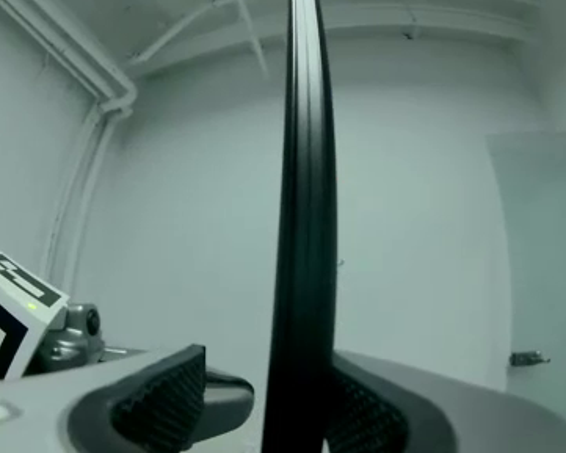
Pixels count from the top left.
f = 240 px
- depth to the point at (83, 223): 160 cm
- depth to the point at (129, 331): 143 cm
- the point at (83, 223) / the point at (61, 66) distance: 136 cm
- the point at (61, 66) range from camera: 124 cm
